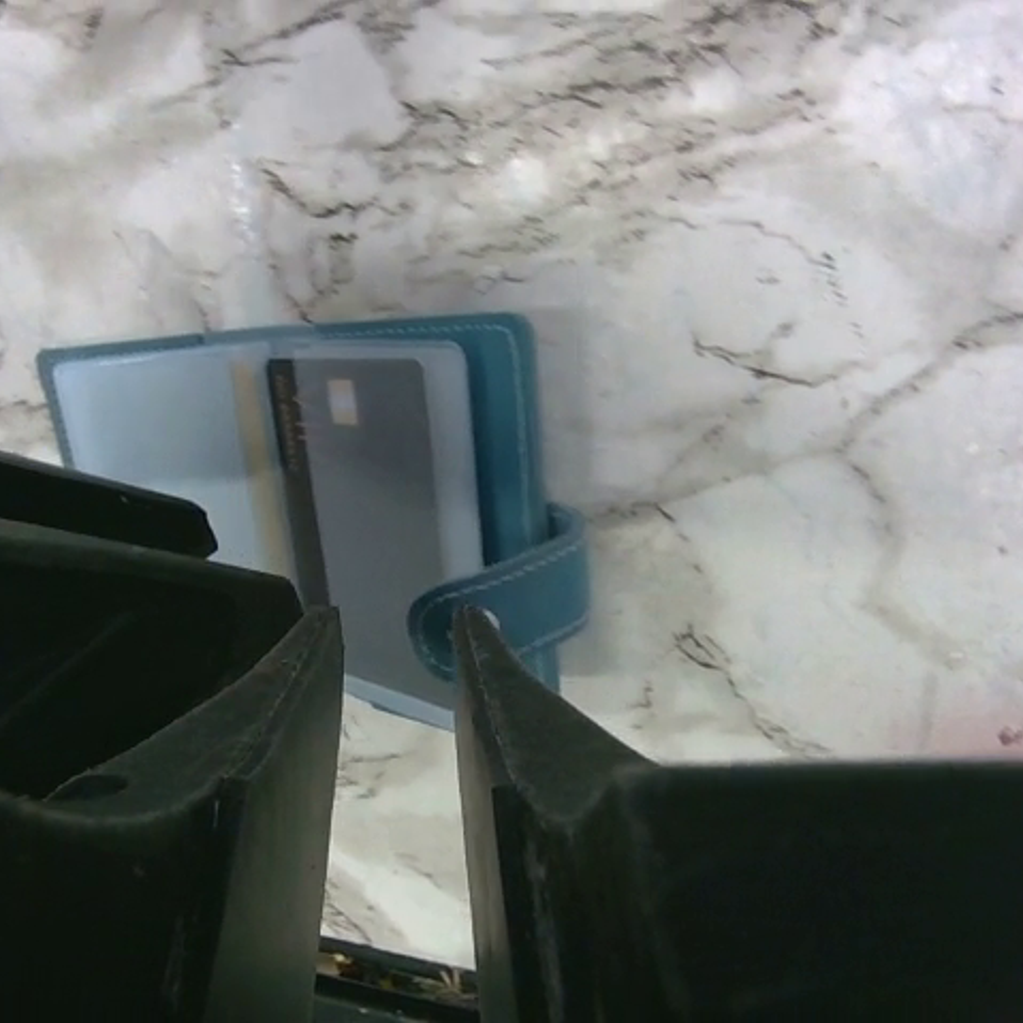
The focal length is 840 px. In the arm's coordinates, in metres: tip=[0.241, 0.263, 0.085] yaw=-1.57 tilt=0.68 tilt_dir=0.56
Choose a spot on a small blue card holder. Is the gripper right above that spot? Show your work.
Small blue card holder: at (534, 584)
Spot straight below the gripper: (480, 544)
Error right in the image ≈ 0.016 m
Error up in the image ≈ -0.002 m
Image right, in the arm's axes = (cos(yaw), sin(yaw)) = (cos(-1.57), sin(-1.57)) = (0.001, -1.000)
Image up, in the arm's axes = (-sin(yaw), cos(yaw)) = (1.000, 0.001)
Move = error right * image right + error up * image up = 0.016 * (0.001, -1.000) + (-0.002) * (1.000, 0.001) = (-0.002, -0.016) m
Goal = tip + move = (0.241, 0.263) + (-0.002, -0.016) = (0.239, 0.247) m
Distance to move = sqrt((-0.002)^2 + (-0.016)^2) = 0.016 m
Lined up (within 0.02 m)? 0.016 < 0.02, so yes
